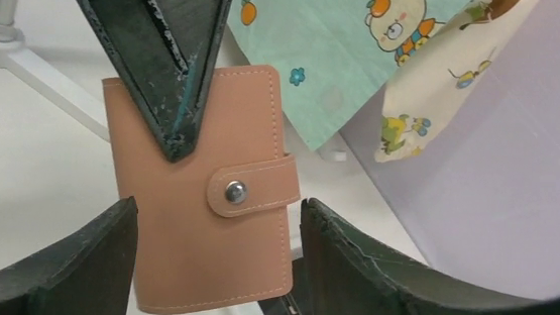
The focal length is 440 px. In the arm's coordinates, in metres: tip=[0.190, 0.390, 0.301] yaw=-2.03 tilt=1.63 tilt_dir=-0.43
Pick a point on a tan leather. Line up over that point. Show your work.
Tan leather: pixel (214, 243)
Where the gripper would land: (158, 274)
Gap right in the image ≈ 0.018 m
Gap up in the image ≈ 0.012 m
Image right, in the arm's axes = (cos(yaw), sin(yaw)) = (cos(-2.03), sin(-2.03)) = (-0.443, -0.896)
Image up, in the arm's axes = (-sin(yaw), cos(yaw)) = (0.896, -0.443)
Move = gap right × image right + gap up × image up = 0.018 × (-0.443, -0.896) + 0.012 × (0.896, -0.443) = (0.003, -0.021) m
Target = tip + move = (0.190, 0.390) + (0.003, -0.021) = (0.193, 0.369) m
Length of the move = √(0.003² + (-0.021)²) = 0.021 m
Lined up before moving (within 0.02 m)? 0.021 ≥ 0.02, so no
